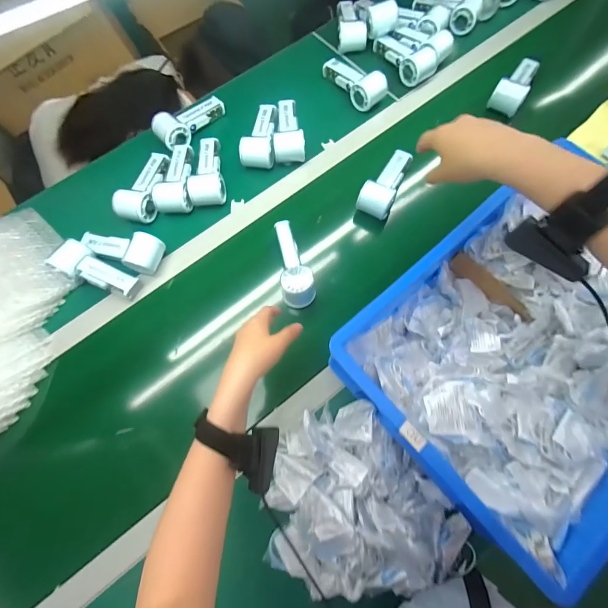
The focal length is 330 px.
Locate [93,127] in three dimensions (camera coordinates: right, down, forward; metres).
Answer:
(-0.546, -0.458, 0.861)

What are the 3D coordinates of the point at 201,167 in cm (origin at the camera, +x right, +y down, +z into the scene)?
(-20.0, -26.6, 64.6)

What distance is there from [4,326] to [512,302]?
806 mm

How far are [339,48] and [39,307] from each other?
82.4 cm

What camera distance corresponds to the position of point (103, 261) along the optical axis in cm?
59.4

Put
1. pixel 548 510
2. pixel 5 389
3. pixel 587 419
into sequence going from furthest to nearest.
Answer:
pixel 5 389 > pixel 587 419 > pixel 548 510

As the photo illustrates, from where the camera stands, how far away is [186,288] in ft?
2.27

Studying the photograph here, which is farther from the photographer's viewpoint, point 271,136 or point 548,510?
point 271,136

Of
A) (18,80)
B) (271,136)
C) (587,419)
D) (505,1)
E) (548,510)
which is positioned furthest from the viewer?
(18,80)

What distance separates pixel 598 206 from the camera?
9.64 inches

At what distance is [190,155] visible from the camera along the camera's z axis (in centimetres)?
67.5

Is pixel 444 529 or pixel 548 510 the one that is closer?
pixel 548 510

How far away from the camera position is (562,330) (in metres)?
0.46

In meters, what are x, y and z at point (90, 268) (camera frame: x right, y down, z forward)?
(-0.375, -0.062, 0.583)

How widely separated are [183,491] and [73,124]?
944mm

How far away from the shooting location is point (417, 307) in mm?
526

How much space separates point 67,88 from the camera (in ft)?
3.48

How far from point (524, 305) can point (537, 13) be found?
0.81 metres

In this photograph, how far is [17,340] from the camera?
557 mm

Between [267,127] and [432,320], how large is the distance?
50.2cm

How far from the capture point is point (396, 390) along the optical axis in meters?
0.44

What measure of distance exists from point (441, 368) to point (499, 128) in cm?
32.6
